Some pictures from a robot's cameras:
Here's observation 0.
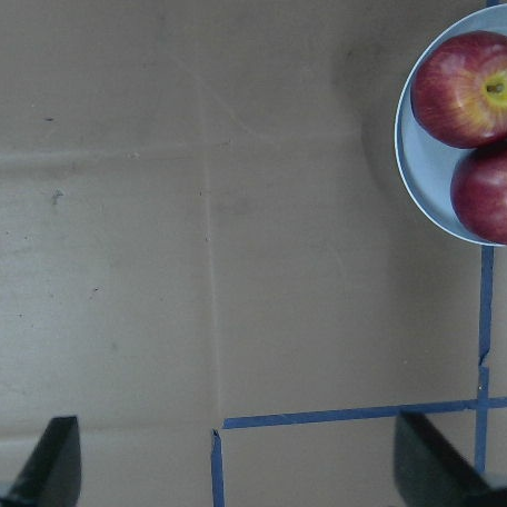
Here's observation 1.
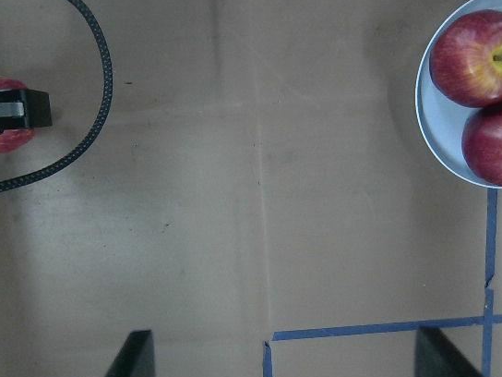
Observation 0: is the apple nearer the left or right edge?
right

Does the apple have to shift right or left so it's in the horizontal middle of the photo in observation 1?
left

